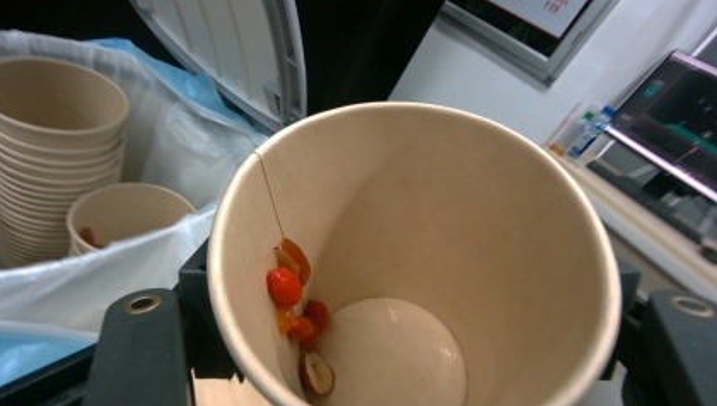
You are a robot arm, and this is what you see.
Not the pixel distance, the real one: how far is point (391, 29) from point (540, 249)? Measured in 3D, the distance from point (391, 29) to point (540, 249) is 132 centimeters.
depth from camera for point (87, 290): Point (87, 290) lies at roughly 15 centimeters from the camera.
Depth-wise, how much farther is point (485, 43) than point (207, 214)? The camera's distance to point (485, 43) is greater than its distance to point (207, 214) by 122 centimeters.
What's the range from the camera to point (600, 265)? The scene depth at point (600, 265) is 7 centimeters.
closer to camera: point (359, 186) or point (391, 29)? Point (359, 186) and point (391, 29) differ in depth, and the closer of them is point (359, 186).
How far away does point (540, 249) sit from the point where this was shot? Point (540, 249) lies at roughly 9 centimeters from the camera.
